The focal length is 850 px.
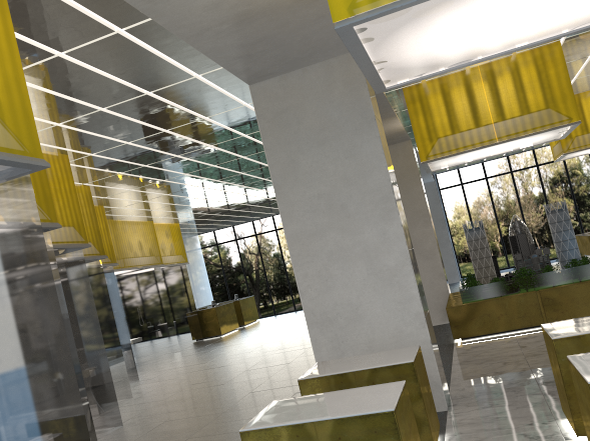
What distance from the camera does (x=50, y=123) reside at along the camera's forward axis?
14814 millimetres

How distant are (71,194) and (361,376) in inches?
362

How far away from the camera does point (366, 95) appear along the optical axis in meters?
13.7

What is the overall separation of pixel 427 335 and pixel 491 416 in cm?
150

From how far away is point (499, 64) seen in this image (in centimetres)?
2114

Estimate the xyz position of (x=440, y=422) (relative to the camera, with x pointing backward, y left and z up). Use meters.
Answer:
(-12.62, -1.87, -2.74)

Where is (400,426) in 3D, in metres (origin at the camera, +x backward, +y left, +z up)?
(-7.60, -0.83, -1.71)

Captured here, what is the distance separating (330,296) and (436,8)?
687cm

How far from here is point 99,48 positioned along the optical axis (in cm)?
1151

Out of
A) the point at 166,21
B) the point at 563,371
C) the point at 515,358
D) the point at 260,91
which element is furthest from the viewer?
the point at 515,358

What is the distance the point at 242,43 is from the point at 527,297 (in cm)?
1197

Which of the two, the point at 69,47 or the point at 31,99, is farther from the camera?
the point at 31,99

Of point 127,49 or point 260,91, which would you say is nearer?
point 127,49

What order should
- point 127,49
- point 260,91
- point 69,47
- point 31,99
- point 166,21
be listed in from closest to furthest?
1. point 166,21
2. point 69,47
3. point 127,49
4. point 31,99
5. point 260,91

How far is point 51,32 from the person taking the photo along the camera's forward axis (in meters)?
10.3

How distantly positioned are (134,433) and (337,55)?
308 inches

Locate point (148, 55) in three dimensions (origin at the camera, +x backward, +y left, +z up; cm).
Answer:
(-1256, 203, 240)

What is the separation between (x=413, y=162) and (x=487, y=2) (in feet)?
64.3

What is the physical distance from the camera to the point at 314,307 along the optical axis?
13.7 meters

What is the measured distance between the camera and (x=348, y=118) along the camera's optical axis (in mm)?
13690

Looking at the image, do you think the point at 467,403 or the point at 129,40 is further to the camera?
the point at 467,403

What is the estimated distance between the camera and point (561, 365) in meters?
10.2

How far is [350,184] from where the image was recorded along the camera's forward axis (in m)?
13.7
